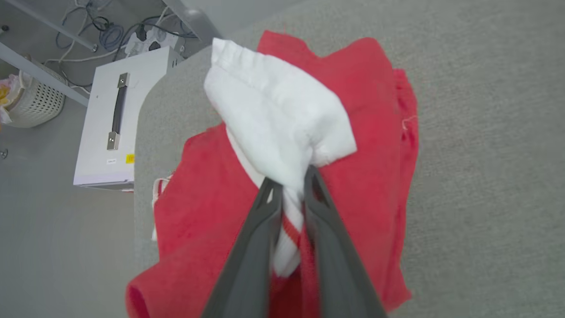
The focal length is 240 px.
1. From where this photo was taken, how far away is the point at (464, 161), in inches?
6.2 inches
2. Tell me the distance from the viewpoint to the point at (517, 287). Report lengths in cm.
13.6 centimeters
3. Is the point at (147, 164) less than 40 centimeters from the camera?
yes
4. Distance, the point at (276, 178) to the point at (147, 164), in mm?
235 millimeters
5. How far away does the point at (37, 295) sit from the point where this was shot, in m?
0.791 meters
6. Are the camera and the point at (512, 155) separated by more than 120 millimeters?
yes
